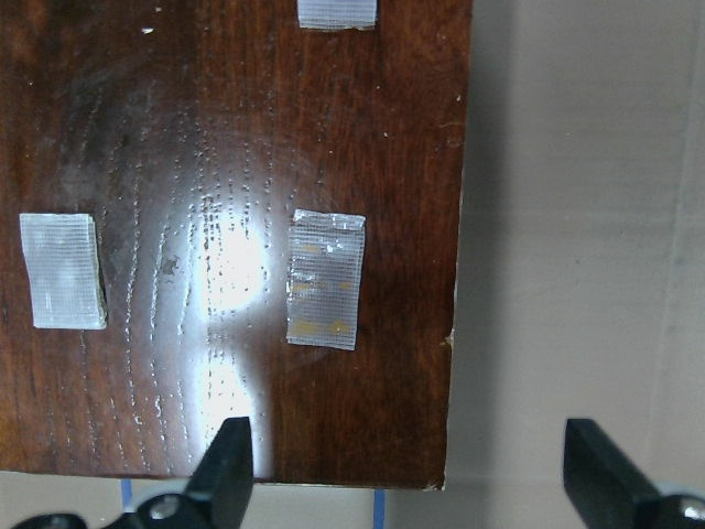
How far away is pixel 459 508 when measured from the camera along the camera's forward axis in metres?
0.464

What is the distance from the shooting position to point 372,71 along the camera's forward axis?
0.208 meters

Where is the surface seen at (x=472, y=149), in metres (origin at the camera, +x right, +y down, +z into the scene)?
(0.093, -0.094, 0.410)

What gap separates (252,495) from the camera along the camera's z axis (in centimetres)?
46.7

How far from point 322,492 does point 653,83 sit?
441 mm

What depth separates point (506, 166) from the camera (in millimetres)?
412

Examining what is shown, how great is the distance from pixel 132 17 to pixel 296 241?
0.370ft

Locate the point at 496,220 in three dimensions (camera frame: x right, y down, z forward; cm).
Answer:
(11.5, -3.7, 41.9)

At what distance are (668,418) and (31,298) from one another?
0.488 meters

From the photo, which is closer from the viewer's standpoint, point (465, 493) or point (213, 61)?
point (213, 61)

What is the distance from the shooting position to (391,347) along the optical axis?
0.743ft

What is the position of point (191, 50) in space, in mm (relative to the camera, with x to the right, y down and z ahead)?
(-67, -89, 209)

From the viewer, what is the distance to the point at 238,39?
0.208m

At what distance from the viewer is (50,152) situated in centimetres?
21.8

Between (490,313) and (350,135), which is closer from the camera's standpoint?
(350,135)

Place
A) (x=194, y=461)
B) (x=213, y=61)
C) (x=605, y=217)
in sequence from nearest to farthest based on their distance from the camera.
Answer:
(x=213, y=61), (x=194, y=461), (x=605, y=217)

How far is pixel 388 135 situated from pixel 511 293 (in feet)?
0.850

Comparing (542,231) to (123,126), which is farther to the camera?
(542,231)

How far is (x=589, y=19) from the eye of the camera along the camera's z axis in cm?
39.0

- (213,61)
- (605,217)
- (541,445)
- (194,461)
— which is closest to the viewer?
(213,61)

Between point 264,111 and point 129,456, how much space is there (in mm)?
170

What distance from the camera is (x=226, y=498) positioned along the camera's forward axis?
121 mm

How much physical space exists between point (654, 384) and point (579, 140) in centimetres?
22.0
